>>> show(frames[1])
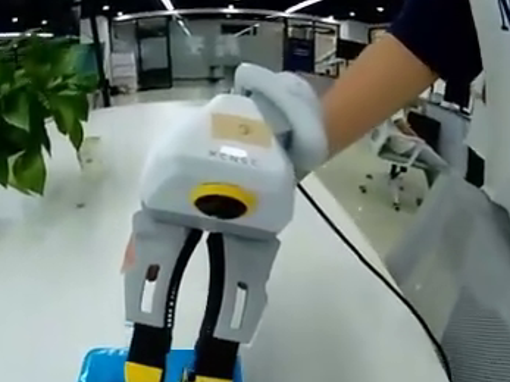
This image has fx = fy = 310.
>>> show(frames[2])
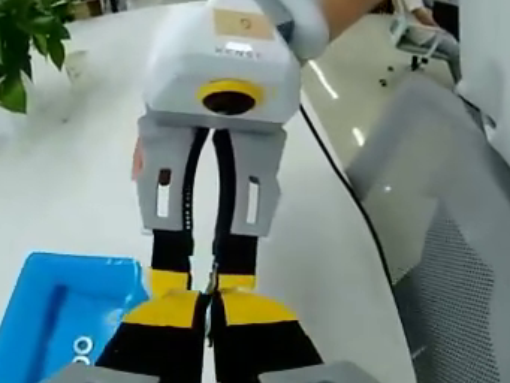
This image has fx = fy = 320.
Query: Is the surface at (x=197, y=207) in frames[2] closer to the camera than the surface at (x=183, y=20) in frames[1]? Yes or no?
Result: Yes.
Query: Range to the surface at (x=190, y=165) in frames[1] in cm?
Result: About 12 cm.
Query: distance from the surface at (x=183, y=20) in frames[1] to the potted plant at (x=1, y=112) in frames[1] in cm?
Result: About 647 cm.
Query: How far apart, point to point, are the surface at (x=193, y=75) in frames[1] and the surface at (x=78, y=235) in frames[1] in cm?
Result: About 635 cm.
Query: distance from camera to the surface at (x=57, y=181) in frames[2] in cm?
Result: About 40 cm.
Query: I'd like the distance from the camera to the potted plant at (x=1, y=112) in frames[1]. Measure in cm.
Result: About 32 cm.
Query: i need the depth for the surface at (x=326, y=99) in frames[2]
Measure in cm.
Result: About 222 cm.
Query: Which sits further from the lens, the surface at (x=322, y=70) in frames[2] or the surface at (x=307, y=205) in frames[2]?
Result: The surface at (x=322, y=70) in frames[2].
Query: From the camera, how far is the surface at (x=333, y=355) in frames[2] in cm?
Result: About 25 cm.
